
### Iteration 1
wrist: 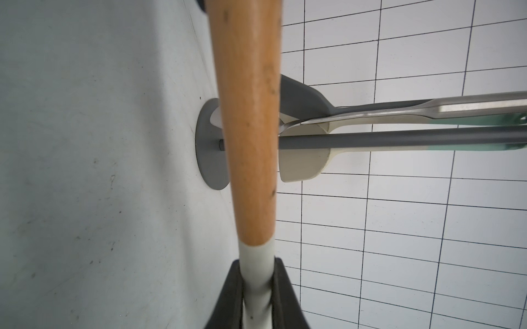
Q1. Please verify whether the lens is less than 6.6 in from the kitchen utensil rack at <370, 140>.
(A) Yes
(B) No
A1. B

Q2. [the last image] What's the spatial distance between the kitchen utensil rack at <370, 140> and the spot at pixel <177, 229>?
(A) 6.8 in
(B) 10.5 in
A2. B


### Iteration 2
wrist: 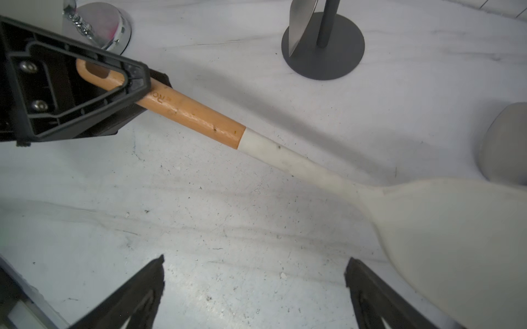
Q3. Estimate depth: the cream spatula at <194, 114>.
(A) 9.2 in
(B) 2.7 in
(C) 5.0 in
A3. C

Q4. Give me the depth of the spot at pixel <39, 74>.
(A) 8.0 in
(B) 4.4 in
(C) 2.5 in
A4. B

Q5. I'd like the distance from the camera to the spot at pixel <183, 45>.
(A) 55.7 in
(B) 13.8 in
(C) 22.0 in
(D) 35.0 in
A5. B

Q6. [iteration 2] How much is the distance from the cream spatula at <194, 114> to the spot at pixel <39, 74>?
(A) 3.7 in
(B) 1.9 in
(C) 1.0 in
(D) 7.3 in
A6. A

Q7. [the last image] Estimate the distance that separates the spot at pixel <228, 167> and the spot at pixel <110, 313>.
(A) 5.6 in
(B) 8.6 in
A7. B

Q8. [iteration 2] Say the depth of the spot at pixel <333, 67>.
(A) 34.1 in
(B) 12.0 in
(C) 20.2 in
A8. B

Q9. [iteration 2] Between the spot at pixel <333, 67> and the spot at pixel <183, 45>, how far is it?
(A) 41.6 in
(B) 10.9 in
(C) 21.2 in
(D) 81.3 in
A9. B

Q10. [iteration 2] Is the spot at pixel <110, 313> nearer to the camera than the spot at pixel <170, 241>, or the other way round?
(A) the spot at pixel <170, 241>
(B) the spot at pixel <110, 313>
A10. B

